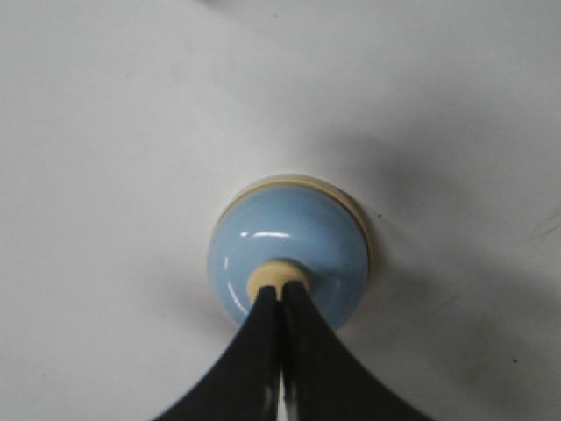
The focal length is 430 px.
From the look of it, the spot at [299, 408] is 6.7 cm from the camera.
The spot at [299, 408] and the spot at [194, 189] are 12.3 cm apart.
The z-distance from the camera to the spot at [376, 229] is 17.3 cm.
Straight-line distance, the spot at [542, 225] to the spot at [412, 253]: 4.9 cm.
Comparing how far the spot at [262, 374] and the spot at [308, 99] are from the camera, the nearer is the spot at [262, 374].
The distance between the lens and the spot at [412, 253] is 17.3 cm.
The depth of the spot at [542, 225] is 16.6 cm.
From the viewpoint of this photo, the spot at [194, 189] is 17.8 cm away.
